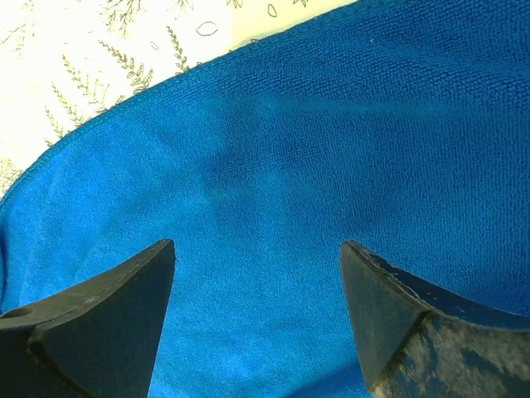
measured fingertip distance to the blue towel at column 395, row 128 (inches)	2.8
